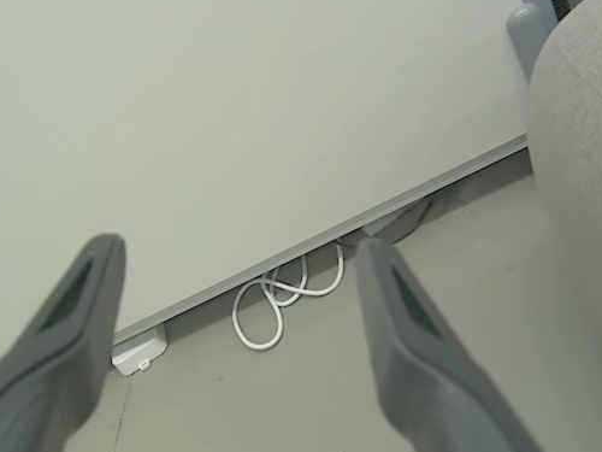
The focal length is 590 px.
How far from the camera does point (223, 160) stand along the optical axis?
30.07 inches

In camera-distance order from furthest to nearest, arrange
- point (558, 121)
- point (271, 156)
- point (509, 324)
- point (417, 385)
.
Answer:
1. point (271, 156)
2. point (509, 324)
3. point (558, 121)
4. point (417, 385)

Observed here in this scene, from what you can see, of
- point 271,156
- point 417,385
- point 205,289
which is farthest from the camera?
point 205,289

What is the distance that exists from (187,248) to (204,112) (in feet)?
0.699

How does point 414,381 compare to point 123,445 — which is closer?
point 414,381

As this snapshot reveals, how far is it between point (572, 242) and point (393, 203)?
39.9 cm

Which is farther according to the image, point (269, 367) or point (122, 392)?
point (122, 392)

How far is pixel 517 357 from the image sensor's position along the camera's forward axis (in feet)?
2.120

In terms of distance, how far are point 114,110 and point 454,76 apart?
418 mm

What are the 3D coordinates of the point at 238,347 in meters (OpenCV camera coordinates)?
(-0.094, 0.180, 0.872)

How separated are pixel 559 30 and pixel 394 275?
0.419 metres

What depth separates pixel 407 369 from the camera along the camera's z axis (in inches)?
3.12

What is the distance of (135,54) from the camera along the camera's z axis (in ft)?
2.210

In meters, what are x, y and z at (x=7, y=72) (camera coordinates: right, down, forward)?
(-0.349, -0.183, 0.668)

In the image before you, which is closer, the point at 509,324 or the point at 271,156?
the point at 509,324

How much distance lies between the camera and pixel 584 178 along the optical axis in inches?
14.52

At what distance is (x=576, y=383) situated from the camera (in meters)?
0.593

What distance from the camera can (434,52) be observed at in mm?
711

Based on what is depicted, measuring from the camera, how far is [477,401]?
7.2 centimetres

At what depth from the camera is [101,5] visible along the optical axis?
0.638 meters

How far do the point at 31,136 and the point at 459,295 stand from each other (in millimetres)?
571

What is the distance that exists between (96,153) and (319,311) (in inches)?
14.80

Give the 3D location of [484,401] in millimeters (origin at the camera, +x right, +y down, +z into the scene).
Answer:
(22, 21, 73)
